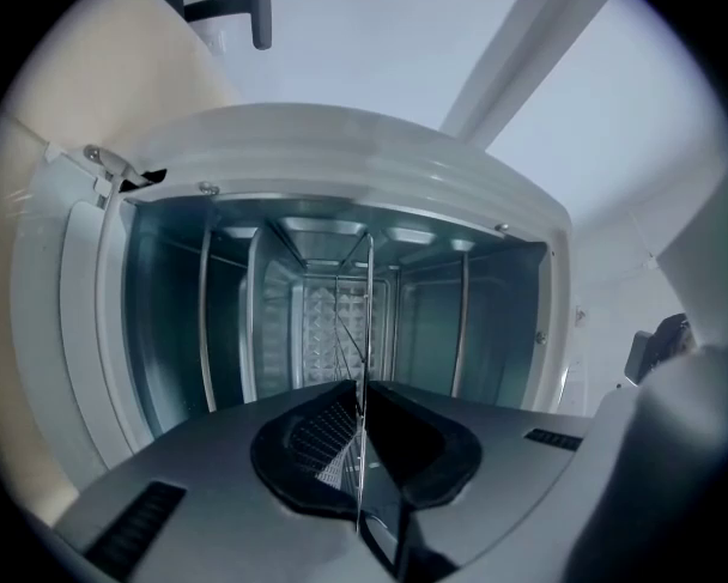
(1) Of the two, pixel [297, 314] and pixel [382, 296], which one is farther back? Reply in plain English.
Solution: The more distant is pixel [382, 296].
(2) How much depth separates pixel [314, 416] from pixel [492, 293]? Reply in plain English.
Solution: That's about 5.4 cm.
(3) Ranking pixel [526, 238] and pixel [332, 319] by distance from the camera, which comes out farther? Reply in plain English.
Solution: Pixel [332, 319], I'd say.
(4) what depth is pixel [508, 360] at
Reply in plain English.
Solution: That's 10.3 cm.
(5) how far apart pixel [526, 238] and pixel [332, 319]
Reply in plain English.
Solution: Looks like 27.7 cm.
